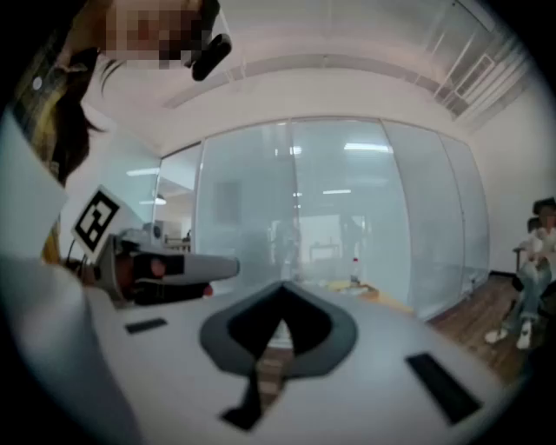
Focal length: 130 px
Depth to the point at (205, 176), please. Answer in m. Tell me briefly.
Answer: The point at (205, 176) has a depth from the camera of 1.301m.
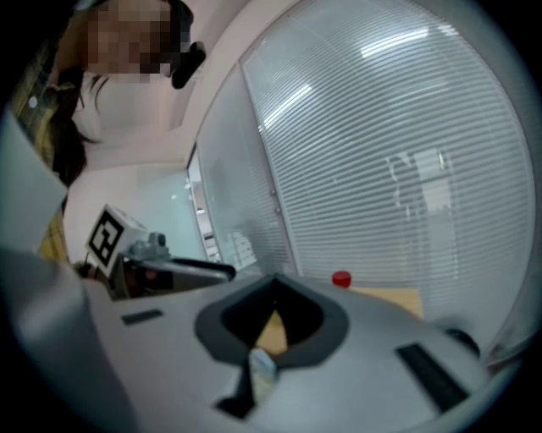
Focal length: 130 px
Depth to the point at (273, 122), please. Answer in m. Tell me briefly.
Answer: The point at (273, 122) has a depth from the camera of 0.577m.
